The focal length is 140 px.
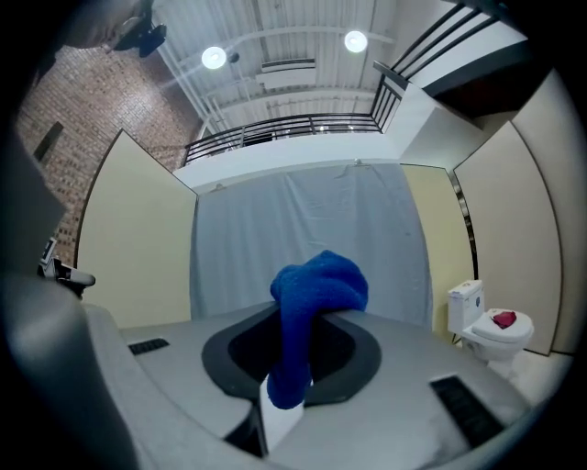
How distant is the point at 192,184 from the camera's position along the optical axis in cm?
124.1

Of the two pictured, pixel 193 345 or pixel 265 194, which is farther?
pixel 265 194

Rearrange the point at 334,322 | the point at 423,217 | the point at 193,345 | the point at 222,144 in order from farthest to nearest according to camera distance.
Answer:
1. the point at 222,144
2. the point at 423,217
3. the point at 334,322
4. the point at 193,345

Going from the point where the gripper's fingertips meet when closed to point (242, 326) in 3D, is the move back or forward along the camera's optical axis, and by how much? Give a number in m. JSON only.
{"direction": "back", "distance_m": 0.048}

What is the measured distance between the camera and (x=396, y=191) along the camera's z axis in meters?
0.901

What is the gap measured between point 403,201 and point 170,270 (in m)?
1.777

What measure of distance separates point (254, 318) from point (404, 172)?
1.422m

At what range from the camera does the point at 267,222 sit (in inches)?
38.70

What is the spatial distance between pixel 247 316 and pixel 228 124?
173.84 inches

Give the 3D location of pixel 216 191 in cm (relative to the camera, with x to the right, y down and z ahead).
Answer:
(-70.4, -36.2, 112.6)

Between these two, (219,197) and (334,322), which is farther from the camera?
(219,197)

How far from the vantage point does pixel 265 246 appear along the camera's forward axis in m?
0.948

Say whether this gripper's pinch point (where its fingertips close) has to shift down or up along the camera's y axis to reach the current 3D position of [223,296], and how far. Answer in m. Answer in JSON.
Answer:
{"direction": "down", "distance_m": 0.436}

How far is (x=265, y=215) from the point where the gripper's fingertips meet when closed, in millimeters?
931

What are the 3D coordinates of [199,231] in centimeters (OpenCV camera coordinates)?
(-83.9, 0.2, 107.6)

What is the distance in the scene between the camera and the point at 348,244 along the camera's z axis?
0.868m

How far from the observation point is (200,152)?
2.409 meters

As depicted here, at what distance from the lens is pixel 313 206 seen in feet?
3.141

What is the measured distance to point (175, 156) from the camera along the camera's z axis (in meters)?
2.040

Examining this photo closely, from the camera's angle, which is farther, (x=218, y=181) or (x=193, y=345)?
(x=218, y=181)

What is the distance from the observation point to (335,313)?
81 mm

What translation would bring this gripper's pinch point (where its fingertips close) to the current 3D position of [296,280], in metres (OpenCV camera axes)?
(0.008, -0.018, -0.010)

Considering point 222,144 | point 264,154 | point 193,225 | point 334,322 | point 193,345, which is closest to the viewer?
point 193,345

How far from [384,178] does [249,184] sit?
108.6cm

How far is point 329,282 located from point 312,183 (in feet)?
3.269

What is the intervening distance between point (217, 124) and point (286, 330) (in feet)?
15.030

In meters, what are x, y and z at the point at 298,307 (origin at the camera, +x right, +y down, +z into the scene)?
(0.002, 0.050, 0.084)
